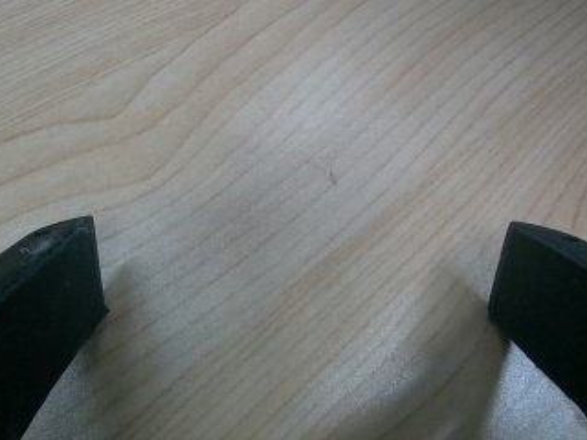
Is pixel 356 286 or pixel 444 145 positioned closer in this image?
pixel 356 286

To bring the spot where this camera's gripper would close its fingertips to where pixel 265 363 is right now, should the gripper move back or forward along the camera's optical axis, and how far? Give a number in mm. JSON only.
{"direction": "back", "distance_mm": 24}

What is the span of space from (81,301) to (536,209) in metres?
0.115

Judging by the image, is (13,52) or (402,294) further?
(13,52)

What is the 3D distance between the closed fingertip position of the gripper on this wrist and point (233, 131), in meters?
0.038

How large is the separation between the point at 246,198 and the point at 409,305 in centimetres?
4.9

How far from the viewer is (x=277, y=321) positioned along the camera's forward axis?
0.094 meters

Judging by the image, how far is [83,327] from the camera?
74mm

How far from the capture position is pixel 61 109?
0.376 feet

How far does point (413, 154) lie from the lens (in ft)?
0.386

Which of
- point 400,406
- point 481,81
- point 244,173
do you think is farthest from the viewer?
point 481,81

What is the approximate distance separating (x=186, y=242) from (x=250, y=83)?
0.056 metres

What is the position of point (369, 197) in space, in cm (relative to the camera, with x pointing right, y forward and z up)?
(2.0, 11.0, 0.6)

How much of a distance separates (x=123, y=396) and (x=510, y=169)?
0.117 m

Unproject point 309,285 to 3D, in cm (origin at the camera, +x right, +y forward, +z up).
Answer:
(0.4, 9.9, -1.6)

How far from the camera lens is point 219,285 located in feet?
0.316

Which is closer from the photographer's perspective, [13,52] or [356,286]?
[356,286]

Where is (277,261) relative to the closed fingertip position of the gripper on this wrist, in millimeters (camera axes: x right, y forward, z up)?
(-4, -14, -3)

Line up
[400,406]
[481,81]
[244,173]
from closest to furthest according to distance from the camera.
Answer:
[400,406], [244,173], [481,81]

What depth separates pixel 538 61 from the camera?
0.137 metres

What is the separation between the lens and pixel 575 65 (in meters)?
0.138

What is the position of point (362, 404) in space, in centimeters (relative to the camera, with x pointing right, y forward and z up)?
(1.5, 8.8, -4.0)

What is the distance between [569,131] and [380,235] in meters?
0.070

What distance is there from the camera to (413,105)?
125 millimetres

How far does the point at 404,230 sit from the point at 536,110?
0.062 m

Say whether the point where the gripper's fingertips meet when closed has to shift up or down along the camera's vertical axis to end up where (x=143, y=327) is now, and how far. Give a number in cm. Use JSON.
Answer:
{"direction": "down", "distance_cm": 1.8}

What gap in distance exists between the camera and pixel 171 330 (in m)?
0.091
